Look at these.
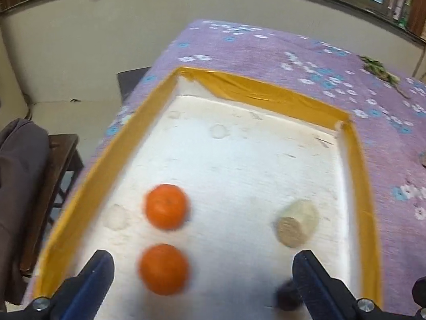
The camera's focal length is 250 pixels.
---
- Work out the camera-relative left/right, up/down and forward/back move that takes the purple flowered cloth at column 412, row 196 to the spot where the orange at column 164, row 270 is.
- left by 29.7 centimetres; down by 3.8 centimetres; back by 8.8 centimetres
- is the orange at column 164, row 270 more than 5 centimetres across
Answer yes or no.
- no
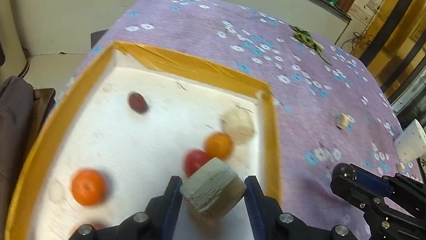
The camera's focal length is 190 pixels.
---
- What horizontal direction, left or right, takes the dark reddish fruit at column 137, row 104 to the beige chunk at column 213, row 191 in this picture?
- right
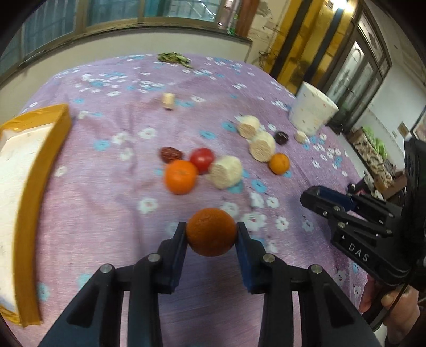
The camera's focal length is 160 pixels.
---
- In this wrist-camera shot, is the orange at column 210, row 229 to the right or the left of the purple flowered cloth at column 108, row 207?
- right
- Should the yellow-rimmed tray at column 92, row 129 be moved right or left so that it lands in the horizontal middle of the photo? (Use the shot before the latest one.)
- right
